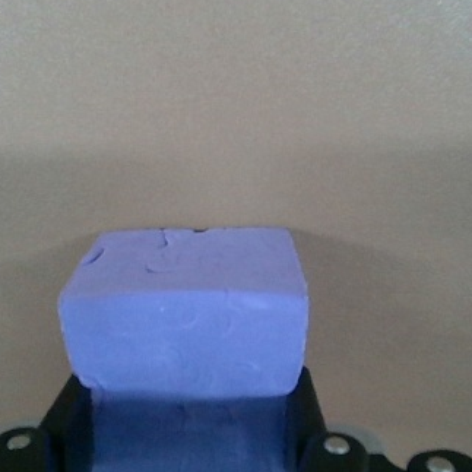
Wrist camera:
Q1. From the camera, how far is the purple block @ (176, 314)? Say it as you would aloud.
A1. thirteen centimetres

Q2. The purple block @ (176, 314) less wide than 8 centimetres? Reply YES or NO.
A2. YES

